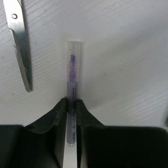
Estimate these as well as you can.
In the real scene, the scissors blade located at (22, 45) and the thin purple marker located at (72, 70) are separated by 5.2 centimetres, point to point.
In camera coordinates, the scissors blade located at (22, 45) has a depth of 12.3 centimetres.
From the lens, the thin purple marker located at (72, 70) is about 13.7 centimetres away.
The distance separating the point at (131, 74) and the point at (135, 56) is roughly 1.9 centimetres.
In this photo, of the point at (78, 81) and the point at (167, 124), the more distant one is the point at (167, 124).
The distance between the lens and the point at (33, 31) is 12.3 centimetres.
